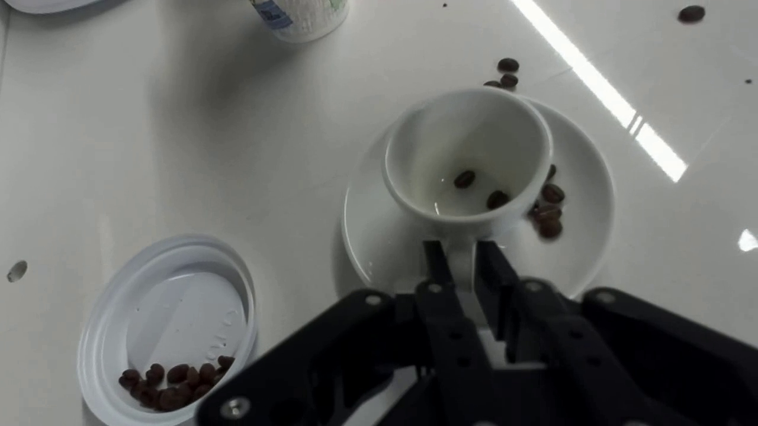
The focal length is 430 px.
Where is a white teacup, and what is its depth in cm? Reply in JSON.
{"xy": [475, 131], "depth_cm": 18.6}
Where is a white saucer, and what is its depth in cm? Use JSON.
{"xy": [382, 237], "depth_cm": 20.8}
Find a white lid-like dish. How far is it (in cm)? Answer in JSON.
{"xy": [172, 317], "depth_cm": 22.8}
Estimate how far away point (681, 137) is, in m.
0.203
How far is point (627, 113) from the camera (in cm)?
21.5
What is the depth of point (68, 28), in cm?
39.0
